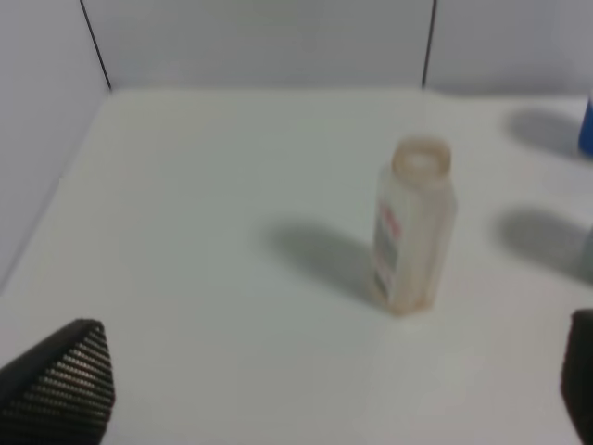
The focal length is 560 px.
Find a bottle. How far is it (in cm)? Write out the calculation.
Location: (414, 225)
Endpoints: (374, 222), (452, 229)
Apparent size = sqrt((452 - 374)**2 + (229 - 222)**2) = 78 px
True size ~ 5.3 cm
Distance = focal length * true size / apparent size = 560 * 5.3 / 78 = 38.1 cm
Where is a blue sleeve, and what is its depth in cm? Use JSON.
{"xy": [586, 125], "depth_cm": 58.2}
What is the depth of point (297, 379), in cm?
39.4
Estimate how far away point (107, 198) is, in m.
0.554
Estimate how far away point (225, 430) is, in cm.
36.7
